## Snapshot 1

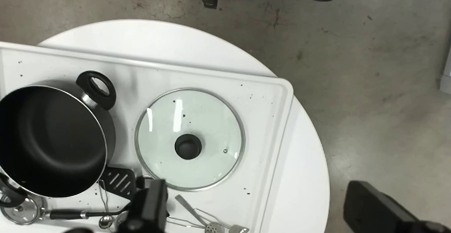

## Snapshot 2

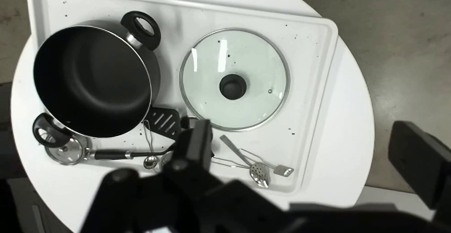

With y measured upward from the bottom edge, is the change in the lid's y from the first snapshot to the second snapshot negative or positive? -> Positive
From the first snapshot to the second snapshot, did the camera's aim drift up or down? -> Down
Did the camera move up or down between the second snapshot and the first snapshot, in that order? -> Up
